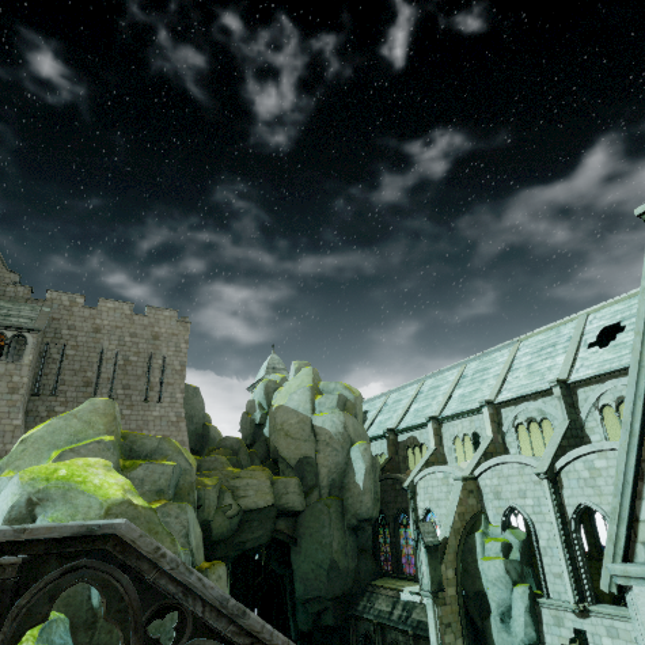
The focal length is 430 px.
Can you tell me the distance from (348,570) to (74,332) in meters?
25.6

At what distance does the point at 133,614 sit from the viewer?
3.38 metres

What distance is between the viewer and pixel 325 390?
37961mm

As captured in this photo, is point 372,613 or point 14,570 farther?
point 372,613

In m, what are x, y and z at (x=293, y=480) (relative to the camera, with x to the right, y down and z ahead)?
(-2.06, 11.75, 32.40)

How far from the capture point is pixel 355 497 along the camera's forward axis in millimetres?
31986

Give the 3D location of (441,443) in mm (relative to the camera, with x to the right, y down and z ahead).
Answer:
(9858, 9971, 35258)

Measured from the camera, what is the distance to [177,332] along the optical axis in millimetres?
34275

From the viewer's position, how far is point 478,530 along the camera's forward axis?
25921 millimetres

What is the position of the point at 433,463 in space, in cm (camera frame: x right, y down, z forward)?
(889, 1127, 3414)

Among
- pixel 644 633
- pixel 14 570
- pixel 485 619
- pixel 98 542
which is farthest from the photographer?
pixel 485 619

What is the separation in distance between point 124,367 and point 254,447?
1749 centimetres

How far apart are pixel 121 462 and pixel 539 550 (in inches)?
859

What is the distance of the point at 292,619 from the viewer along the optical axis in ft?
108

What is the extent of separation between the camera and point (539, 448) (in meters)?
40.8

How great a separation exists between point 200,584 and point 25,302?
32882 millimetres

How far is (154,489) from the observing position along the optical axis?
19.1 metres

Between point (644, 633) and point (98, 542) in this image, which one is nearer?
point (98, 542)

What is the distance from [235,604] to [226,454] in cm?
3324

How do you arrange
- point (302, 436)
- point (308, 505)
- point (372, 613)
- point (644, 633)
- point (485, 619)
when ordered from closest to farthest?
point (644, 633), point (485, 619), point (372, 613), point (308, 505), point (302, 436)

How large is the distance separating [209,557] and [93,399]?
14.0 meters

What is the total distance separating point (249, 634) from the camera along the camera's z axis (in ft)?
11.9

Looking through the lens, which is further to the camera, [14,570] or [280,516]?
[280,516]
